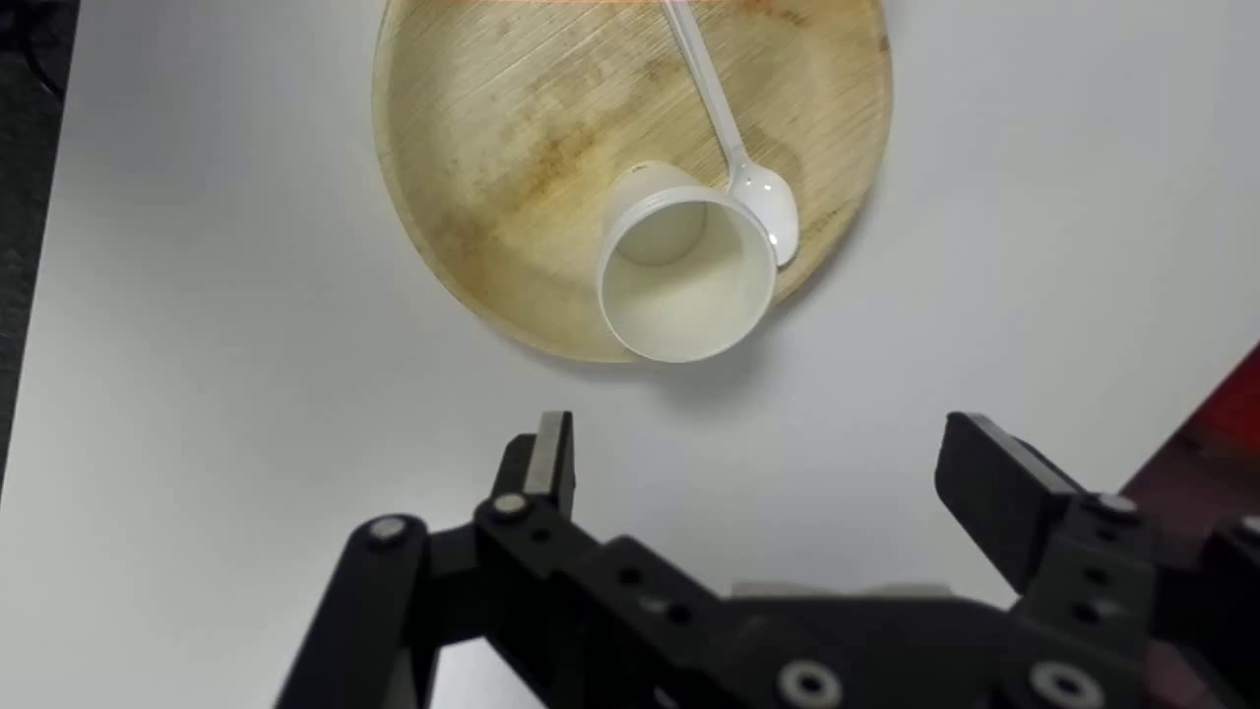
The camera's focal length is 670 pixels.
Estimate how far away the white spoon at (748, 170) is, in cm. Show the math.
Physical span ≈ 12.6 cm
Endpoints: (676, 41), (794, 253)
Span in pixels = sqrt((794 - 676)^2 + (253 - 41)^2) = 243 px
Depth = focal length * physical span / span in pixels = 670 * 12.6 / 243 = 34.7 cm
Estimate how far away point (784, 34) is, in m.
0.332
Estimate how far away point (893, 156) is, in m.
0.398
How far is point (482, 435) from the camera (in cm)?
45.6
